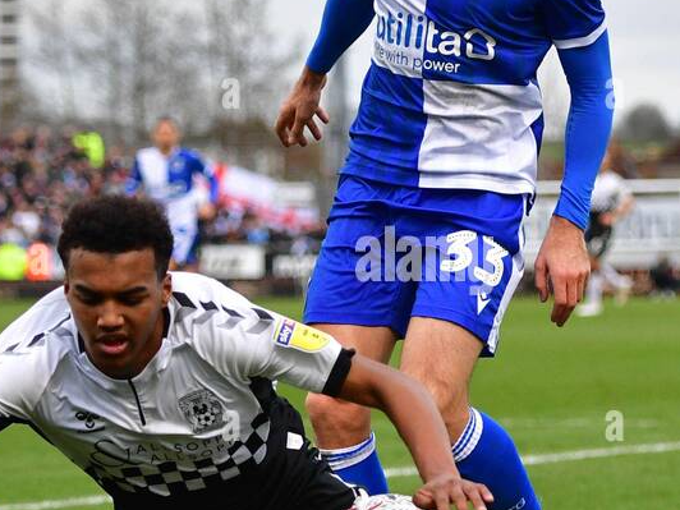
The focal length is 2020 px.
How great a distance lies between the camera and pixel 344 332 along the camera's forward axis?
19.7 feet

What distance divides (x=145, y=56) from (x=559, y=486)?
49.6 m

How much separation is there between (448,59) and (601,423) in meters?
7.36

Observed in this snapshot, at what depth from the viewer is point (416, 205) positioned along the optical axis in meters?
6.12

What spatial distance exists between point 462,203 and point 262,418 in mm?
1326

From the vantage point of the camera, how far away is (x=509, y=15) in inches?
237

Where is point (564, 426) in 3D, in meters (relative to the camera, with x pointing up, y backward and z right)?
(-1.11, -13.10, 1.46)

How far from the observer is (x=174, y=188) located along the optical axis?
2618 cm

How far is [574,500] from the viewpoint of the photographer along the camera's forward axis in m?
9.44

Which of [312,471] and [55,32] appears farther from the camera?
[55,32]

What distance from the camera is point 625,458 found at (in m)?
11.1

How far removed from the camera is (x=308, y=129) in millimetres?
6730

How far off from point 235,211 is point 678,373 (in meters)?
40.7

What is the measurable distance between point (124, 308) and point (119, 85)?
55.5 m

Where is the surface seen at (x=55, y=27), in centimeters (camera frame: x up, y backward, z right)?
(658, -5929, -822)

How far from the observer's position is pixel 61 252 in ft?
15.0

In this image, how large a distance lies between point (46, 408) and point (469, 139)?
1831 millimetres

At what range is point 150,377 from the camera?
4789mm

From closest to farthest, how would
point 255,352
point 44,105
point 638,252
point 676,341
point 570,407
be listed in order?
point 255,352 → point 570,407 → point 676,341 → point 638,252 → point 44,105

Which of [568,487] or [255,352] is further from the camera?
[568,487]

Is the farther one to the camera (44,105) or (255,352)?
(44,105)

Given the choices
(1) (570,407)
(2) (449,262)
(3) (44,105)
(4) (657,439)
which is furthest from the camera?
(3) (44,105)

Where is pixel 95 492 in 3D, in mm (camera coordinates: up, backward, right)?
(-1187, -10136, -1221)
